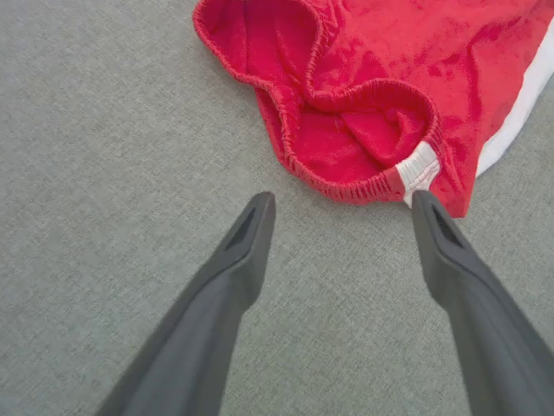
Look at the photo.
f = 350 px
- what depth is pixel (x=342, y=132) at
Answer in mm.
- 192 millimeters or so.
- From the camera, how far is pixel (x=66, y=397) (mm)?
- Close to 170 millimeters.
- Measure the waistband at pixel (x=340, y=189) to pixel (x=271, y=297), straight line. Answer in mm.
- It's about 64 millimeters.
